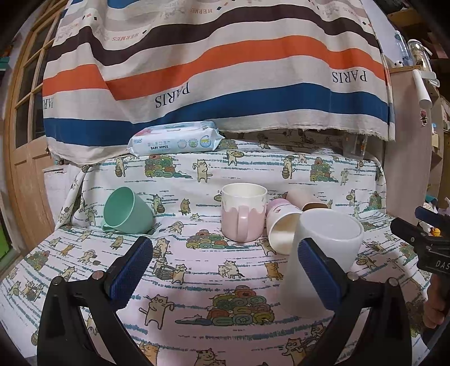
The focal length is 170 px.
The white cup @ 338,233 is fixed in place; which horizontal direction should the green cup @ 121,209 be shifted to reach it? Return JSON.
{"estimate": "right"}
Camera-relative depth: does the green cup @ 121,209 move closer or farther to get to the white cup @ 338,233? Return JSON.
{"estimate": "closer"}
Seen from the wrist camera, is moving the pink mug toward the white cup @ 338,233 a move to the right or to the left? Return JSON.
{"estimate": "right"}
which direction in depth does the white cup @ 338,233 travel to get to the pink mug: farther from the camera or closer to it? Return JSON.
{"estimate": "farther"}
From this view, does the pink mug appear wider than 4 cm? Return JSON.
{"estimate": true}
